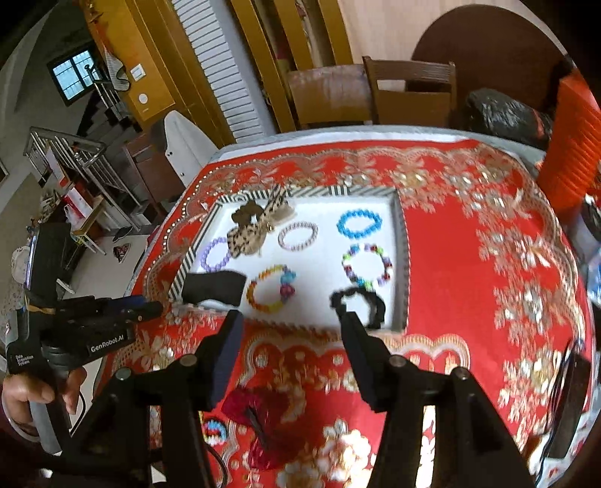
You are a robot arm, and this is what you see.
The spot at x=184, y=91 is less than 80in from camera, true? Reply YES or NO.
YES
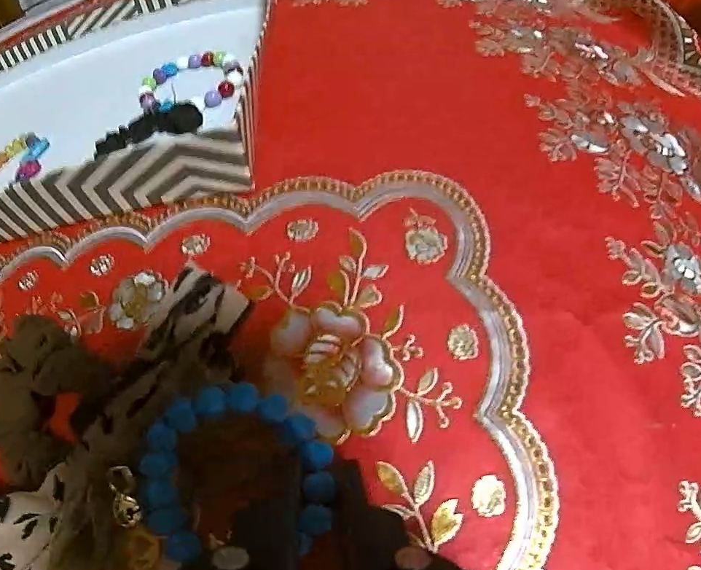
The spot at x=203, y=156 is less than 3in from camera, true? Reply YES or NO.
NO
